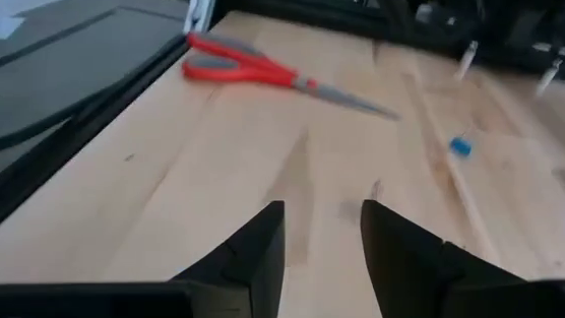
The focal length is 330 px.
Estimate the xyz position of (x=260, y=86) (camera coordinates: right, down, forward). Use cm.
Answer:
(-1.8, -5.9, 27.2)

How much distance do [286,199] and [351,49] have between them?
0.857 feet

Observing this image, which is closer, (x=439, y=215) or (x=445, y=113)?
(x=439, y=215)

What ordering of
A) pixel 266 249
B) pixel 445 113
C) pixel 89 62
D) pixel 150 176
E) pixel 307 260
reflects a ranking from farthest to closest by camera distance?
pixel 445 113
pixel 89 62
pixel 150 176
pixel 307 260
pixel 266 249

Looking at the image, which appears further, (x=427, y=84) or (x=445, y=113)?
(x=427, y=84)

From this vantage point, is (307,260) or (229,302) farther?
(307,260)

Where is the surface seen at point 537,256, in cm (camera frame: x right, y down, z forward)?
(13.8, 5.3, 17.1)

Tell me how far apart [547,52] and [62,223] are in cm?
51.6

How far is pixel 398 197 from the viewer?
192 millimetres

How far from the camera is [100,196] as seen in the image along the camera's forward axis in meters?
0.161

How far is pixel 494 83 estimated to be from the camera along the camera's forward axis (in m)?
0.368

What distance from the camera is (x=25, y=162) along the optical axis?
0.554ft

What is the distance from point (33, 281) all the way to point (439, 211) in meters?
0.195

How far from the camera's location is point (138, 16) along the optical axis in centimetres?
34.8

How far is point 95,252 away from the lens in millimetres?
138

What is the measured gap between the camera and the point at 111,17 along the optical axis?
333 mm

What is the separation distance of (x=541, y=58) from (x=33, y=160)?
51.6 centimetres

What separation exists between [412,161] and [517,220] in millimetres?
71

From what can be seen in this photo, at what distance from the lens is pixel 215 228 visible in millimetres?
157

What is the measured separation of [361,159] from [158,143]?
0.128 meters

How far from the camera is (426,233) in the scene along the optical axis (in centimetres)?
7.8

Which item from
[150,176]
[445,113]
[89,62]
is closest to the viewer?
[150,176]

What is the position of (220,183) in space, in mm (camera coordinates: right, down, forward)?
(-34, 13, 180)
